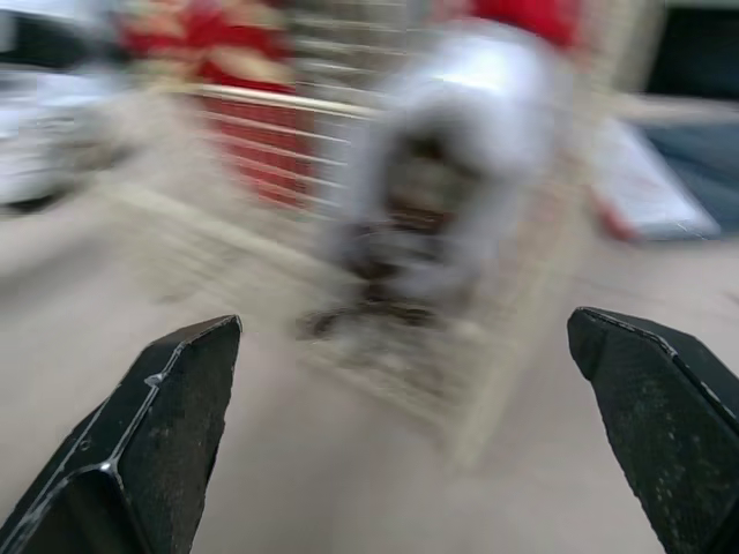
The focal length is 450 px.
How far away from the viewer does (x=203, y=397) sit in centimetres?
8.0

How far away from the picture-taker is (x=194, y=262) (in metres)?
0.35

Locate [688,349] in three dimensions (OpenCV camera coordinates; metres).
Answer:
(0.052, 0.011, 0.072)

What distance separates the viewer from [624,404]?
0.269 feet

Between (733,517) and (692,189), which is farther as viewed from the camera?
(692,189)

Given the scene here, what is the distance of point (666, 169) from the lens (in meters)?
0.39

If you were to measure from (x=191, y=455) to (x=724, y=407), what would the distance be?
0.08 meters

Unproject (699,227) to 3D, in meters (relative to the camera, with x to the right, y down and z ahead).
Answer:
(0.247, -0.040, 0.331)

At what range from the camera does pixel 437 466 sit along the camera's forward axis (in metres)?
0.22

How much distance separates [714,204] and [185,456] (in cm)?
41.5

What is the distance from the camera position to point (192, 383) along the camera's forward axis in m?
0.07

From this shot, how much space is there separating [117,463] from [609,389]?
0.277ft

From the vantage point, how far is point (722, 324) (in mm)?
275

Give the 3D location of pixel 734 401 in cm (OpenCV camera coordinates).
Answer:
(5.1, 1.7, 6.2)

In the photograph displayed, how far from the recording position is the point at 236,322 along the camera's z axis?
9.8 centimetres

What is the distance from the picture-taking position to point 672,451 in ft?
0.23

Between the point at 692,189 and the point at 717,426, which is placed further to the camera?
the point at 692,189

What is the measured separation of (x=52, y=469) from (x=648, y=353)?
0.09 m
